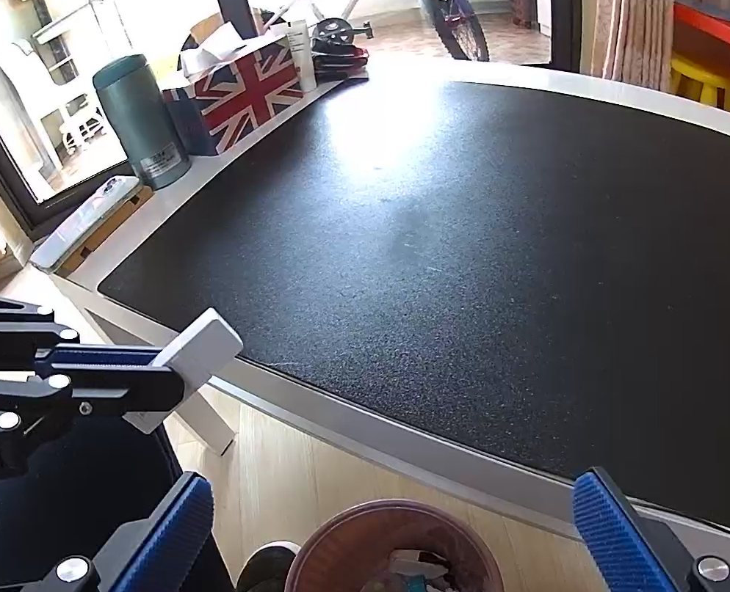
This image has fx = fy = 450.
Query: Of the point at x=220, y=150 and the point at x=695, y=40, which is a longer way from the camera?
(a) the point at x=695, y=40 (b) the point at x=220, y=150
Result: (a) the point at x=695, y=40
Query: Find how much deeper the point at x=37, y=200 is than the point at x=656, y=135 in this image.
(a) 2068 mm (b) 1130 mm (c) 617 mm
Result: (b) 1130 mm
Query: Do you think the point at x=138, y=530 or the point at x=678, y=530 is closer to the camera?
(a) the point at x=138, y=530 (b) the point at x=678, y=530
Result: (a) the point at x=138, y=530
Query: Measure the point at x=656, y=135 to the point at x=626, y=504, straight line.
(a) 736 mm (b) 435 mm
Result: (b) 435 mm
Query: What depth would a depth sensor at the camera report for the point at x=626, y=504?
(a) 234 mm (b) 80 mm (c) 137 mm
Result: (b) 80 mm
